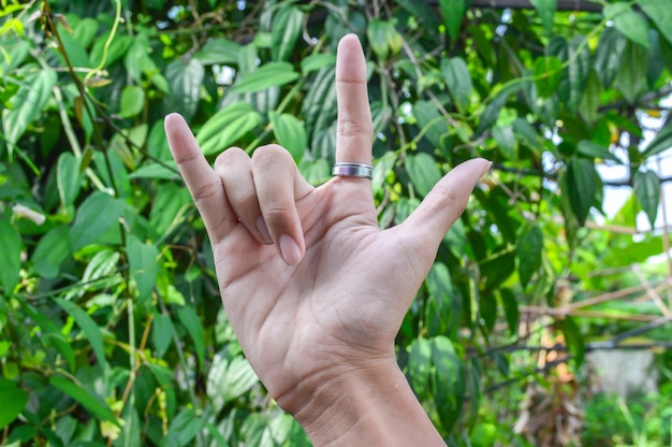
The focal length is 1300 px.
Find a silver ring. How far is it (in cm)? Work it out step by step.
Pixel: (353, 170)
Endpoints: (332, 169), (373, 171)
Size in the image = √((373 − 332)² + (171 − 169)²) = 41 px
Real size ≈ 2.0 cm
Distance from the camera = focal length × real size / size in the image = 1300 × 2.0 / 41 = 63.4 cm
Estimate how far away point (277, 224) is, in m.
0.57
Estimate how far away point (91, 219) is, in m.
0.74
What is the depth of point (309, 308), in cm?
60.8
